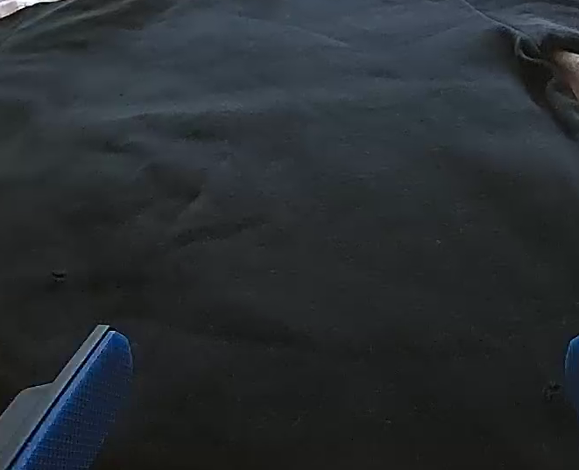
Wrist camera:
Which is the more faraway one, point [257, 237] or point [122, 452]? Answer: Looks like point [257, 237].
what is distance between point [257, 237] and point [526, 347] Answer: Estimated: 10.9 cm.
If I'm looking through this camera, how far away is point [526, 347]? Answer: That's 16.1 cm.
